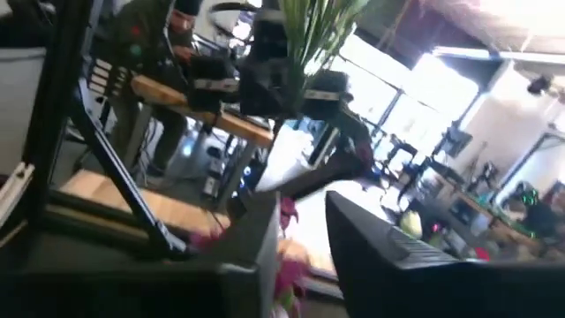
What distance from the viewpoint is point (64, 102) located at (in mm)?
395

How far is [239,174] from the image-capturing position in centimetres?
163.4

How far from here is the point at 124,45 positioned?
4.583ft

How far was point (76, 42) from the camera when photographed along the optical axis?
37.0 cm

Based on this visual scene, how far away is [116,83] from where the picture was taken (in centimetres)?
143.1

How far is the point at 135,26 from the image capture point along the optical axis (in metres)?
1.392

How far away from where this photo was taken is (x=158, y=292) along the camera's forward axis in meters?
0.034

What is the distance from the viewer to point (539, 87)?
170.77 inches

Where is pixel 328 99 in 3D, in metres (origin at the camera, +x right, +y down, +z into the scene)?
(0.062, -0.073, 0.360)

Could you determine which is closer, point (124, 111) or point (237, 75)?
point (237, 75)

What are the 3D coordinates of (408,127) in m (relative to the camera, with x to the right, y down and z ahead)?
(2.242, -0.516, 4.978)

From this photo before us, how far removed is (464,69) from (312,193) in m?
5.273

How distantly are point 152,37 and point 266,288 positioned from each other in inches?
64.08

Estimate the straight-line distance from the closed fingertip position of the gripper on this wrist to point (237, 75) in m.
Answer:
0.242

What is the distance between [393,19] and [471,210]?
3061 mm

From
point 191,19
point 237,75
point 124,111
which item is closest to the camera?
point 237,75

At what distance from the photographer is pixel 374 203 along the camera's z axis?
3.908 metres

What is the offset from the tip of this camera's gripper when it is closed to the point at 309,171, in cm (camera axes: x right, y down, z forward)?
(5.1, 1.2, 49.0)

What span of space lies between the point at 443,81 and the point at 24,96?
5.431 m

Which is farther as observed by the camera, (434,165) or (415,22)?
(415,22)

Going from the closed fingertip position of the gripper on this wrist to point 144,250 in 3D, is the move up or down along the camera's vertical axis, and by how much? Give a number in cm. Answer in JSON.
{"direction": "down", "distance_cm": 15.2}

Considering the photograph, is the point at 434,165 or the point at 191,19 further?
the point at 434,165

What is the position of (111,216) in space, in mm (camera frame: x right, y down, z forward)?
(-316, 112, 535)

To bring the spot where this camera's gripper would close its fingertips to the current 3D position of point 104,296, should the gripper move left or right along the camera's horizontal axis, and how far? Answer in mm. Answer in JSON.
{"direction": "left", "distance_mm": 31}

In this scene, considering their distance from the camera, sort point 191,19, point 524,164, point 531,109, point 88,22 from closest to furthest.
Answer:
point 88,22
point 191,19
point 524,164
point 531,109

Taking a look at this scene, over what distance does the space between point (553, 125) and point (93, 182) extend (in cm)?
585.1

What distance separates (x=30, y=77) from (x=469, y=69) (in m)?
5.827
